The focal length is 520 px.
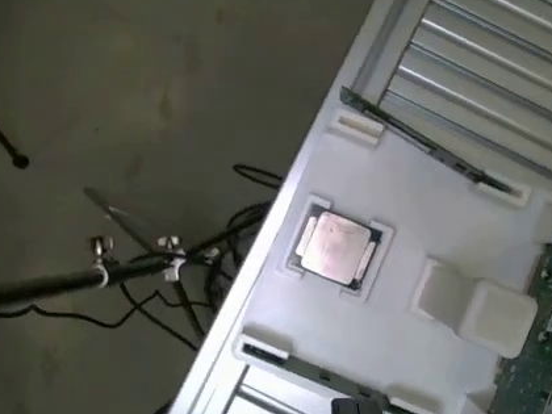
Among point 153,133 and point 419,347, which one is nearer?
point 419,347

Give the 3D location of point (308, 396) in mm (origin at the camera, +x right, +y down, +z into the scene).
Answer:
(23, 136, 368)

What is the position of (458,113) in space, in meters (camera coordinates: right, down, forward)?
(0.135, -0.069, 0.375)

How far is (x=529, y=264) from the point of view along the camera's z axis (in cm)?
35.5

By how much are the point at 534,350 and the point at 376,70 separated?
0.728 feet

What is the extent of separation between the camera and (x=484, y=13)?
0.379m

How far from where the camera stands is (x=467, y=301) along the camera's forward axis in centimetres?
22.9

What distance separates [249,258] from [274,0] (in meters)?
1.065

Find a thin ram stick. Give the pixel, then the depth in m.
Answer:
[317,368], 0.358 m

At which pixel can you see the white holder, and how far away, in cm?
[425, 213], 36.3 cm

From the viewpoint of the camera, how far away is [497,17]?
0.378m

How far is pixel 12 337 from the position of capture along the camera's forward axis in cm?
128.9

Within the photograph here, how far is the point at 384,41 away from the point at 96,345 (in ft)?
3.653

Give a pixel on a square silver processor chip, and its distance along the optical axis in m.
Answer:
(337, 249), 0.353 m

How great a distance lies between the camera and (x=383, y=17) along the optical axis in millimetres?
383

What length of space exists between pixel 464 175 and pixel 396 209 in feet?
0.178

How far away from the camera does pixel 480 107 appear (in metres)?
0.374

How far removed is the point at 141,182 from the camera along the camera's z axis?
1284 millimetres

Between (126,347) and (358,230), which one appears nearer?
(358,230)

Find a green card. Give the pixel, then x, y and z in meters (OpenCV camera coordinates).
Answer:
[550, 334], at (0.166, 0.077, 0.298)
